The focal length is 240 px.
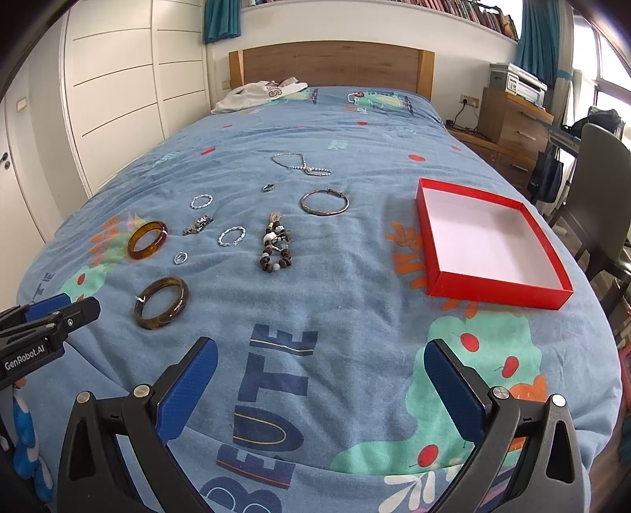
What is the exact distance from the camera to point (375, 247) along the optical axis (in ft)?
0.90

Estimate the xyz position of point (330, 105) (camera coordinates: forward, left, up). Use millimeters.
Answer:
(1077, -51, 862)

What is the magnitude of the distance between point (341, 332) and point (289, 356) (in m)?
0.05

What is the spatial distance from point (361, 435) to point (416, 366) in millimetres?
71

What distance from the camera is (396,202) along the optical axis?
35.0 centimetres

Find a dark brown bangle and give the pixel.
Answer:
(161,302)

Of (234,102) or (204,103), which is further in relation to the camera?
(204,103)

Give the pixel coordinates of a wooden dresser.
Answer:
(513, 118)

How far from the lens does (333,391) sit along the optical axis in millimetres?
172

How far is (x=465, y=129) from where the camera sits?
4.560 ft

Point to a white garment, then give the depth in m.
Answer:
(258, 96), 1.184 m

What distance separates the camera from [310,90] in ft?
3.99

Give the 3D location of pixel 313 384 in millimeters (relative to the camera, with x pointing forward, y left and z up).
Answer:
(178, 6, -91)

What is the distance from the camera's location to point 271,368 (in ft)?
0.61

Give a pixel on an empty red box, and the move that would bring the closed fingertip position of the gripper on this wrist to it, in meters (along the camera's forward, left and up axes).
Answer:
(489, 241), offset (0.160, -0.243, 0.077)

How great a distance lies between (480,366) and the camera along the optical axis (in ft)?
0.54

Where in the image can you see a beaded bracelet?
(276, 248)

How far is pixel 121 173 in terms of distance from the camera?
23.53 inches

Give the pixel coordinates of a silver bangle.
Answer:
(324, 202)

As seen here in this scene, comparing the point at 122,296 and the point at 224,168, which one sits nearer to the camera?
the point at 122,296

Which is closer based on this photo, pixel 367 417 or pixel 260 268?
pixel 367 417

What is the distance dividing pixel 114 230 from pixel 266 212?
31.5 centimetres

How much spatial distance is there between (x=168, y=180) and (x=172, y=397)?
53.7 cm
